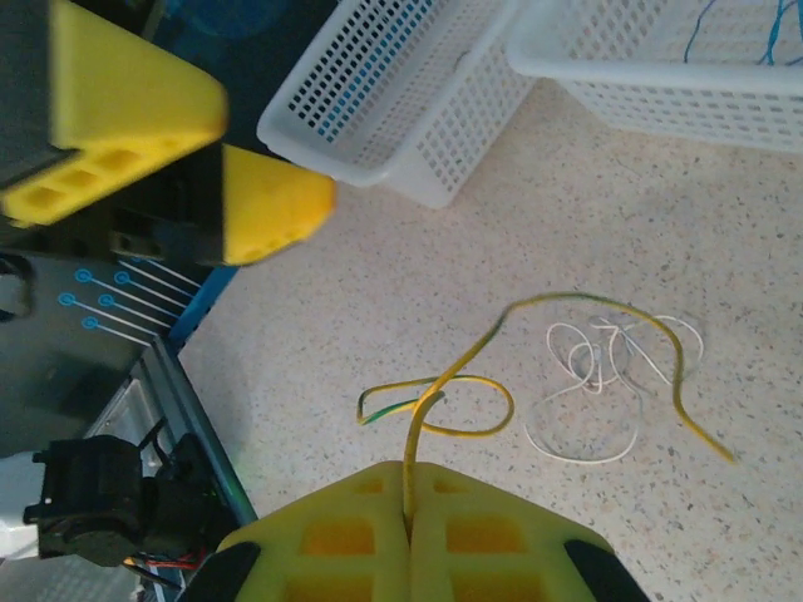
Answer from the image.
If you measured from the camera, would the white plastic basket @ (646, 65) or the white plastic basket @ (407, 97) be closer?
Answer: white plastic basket @ (646, 65)
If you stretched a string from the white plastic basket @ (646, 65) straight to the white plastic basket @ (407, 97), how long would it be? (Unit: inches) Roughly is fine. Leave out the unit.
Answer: 14
